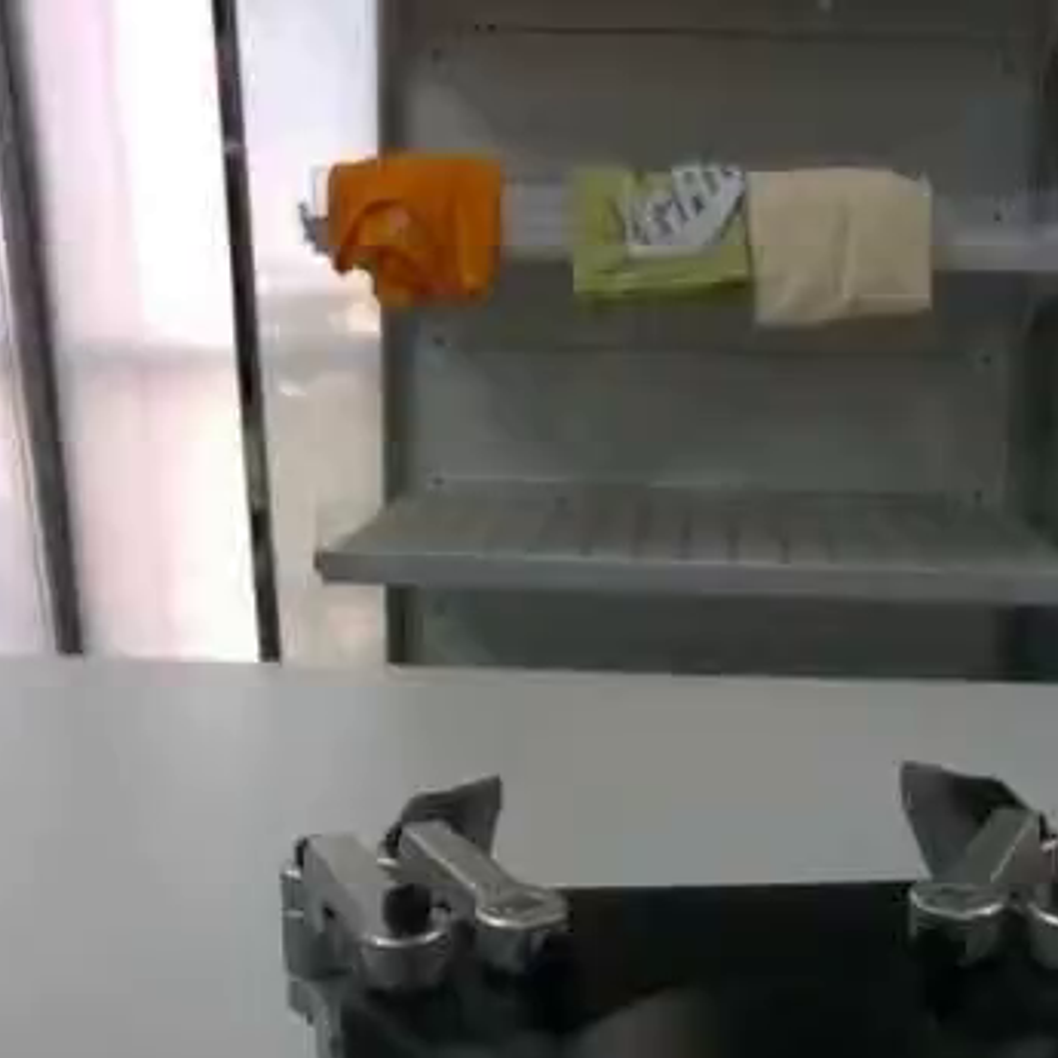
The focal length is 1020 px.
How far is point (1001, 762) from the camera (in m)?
0.508
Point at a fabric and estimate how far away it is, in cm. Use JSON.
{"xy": [838, 222], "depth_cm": 105.7}
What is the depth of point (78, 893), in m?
0.371
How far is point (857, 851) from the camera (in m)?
0.420
